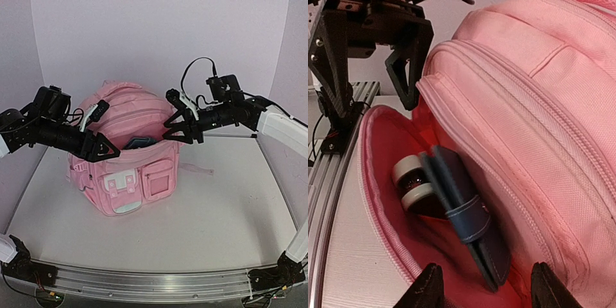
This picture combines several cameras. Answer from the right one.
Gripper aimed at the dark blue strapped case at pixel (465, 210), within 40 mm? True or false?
true

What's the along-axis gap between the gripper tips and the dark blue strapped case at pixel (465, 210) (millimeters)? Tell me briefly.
Around 48 mm forward.

